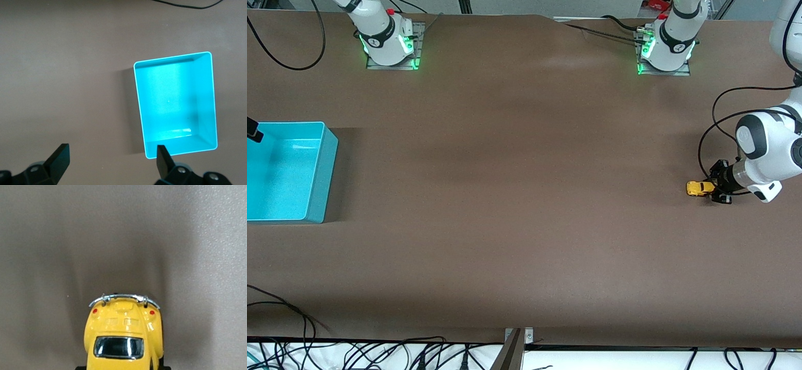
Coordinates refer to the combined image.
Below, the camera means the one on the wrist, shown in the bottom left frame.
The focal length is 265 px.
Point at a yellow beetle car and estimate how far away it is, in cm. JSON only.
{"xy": [119, 340], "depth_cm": 13.6}
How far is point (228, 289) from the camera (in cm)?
15.4
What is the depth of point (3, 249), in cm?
15.9
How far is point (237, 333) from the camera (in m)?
0.159
